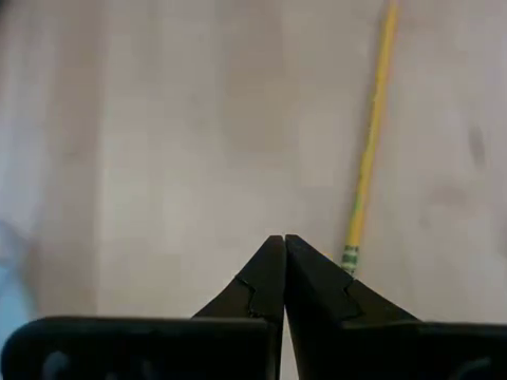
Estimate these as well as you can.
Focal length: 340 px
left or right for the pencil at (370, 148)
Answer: right
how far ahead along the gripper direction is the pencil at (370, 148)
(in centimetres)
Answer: ~10.5 centimetres
